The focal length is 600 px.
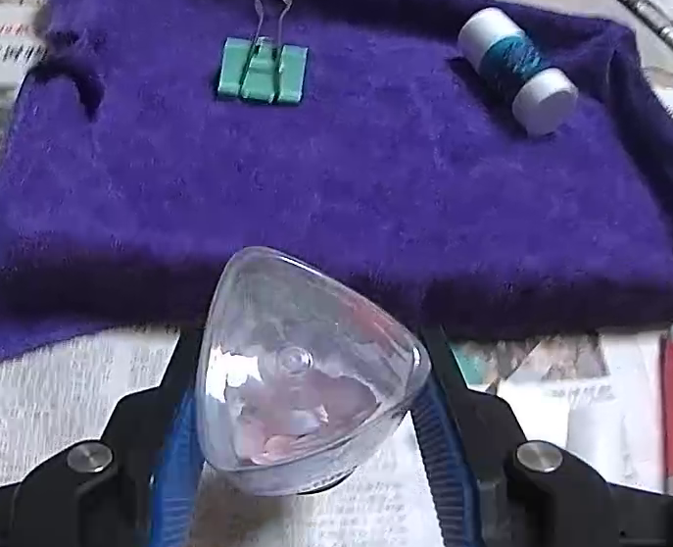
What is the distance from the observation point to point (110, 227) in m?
0.194

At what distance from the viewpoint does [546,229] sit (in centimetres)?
27.7

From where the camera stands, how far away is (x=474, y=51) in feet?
1.063

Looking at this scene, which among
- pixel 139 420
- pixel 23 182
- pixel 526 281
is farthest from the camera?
pixel 526 281

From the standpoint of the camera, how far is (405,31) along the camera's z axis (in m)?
0.346

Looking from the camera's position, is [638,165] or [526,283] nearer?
[526,283]

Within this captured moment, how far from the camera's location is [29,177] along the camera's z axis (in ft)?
0.631

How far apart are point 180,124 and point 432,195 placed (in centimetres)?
12.1

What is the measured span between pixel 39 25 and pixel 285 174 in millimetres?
181

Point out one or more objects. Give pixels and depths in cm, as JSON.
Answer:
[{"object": "teal label", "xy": [517, 70], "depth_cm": 30.2}, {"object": "purple towel", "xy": [350, 184], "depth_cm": 26.7}, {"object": "green binder clip", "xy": [260, 80], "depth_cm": 28.2}]

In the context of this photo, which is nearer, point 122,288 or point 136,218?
point 122,288

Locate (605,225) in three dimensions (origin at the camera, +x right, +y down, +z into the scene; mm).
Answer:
(139, -21, 289)

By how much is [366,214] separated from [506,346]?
0.269 feet

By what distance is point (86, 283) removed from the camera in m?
0.190

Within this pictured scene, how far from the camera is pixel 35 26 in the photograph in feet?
0.971

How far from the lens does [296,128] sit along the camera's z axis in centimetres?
28.0

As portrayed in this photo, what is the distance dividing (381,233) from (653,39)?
38.3 cm

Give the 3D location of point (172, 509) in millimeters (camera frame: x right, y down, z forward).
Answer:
(-23, 34, 79)
